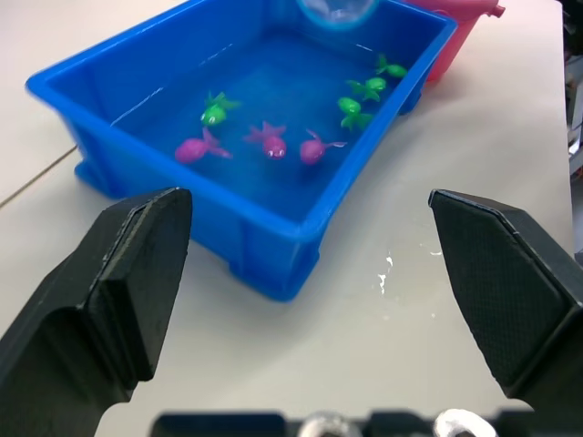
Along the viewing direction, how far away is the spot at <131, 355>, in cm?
Close to 6.5 cm.
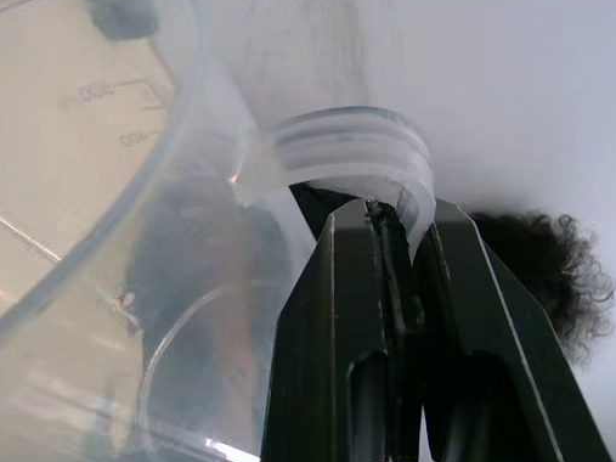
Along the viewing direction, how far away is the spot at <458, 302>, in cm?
Close to 6.0 cm.
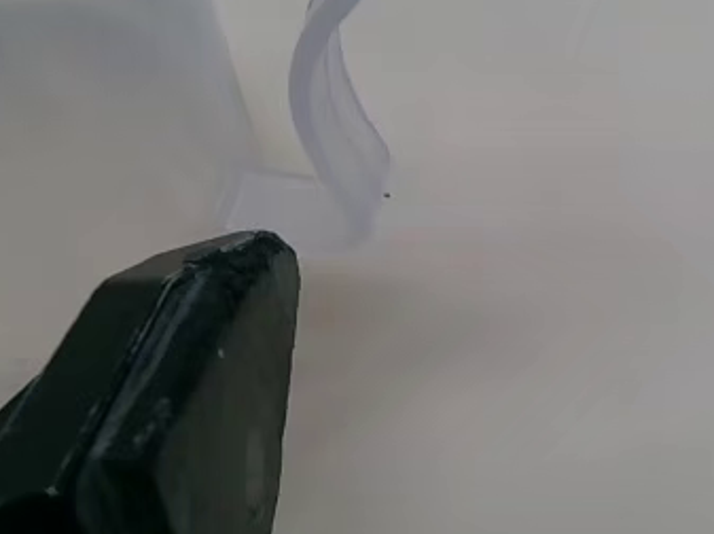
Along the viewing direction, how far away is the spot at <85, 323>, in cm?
Close to 7.0 cm.
